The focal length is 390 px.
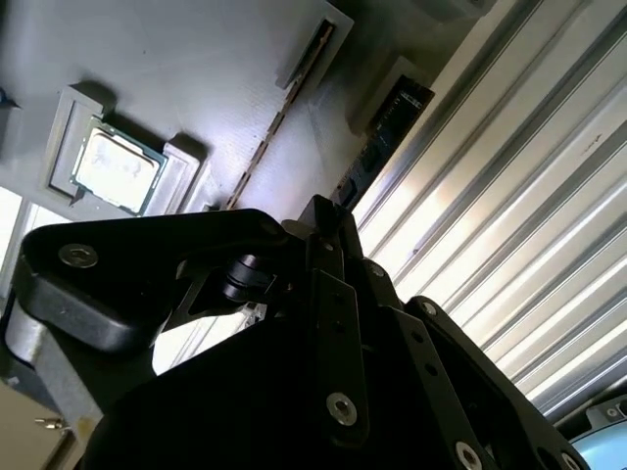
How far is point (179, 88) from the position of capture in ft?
0.57

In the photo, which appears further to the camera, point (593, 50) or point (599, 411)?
point (599, 411)

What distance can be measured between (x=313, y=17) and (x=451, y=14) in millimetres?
56

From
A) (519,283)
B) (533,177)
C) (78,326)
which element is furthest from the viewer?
(519,283)

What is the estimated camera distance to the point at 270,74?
170 mm

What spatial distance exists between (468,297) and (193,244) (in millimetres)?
185

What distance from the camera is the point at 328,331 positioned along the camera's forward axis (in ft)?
0.26

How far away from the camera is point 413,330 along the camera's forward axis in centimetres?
9.3

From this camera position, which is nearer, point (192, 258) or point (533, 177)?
point (192, 258)

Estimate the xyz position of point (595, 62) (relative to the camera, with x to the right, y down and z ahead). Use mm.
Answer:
(126, -77, 171)

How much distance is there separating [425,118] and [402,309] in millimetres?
110

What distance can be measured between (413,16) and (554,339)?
211mm

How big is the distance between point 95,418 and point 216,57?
150 mm

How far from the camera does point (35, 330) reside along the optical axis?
6.9cm

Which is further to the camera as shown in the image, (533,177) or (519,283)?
(519,283)

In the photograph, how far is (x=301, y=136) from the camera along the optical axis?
0.594ft

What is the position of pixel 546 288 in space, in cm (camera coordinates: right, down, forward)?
(13.8, 3.2, 22.7)

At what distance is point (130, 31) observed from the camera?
0.16 meters

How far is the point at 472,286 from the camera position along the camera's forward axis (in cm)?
22.7

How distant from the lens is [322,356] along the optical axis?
71 mm

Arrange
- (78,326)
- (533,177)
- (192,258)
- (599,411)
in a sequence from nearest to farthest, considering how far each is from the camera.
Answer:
(78,326) → (192,258) → (533,177) → (599,411)

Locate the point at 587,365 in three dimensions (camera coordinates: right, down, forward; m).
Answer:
(0.182, 0.087, 0.254)

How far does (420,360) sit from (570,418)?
0.27 m
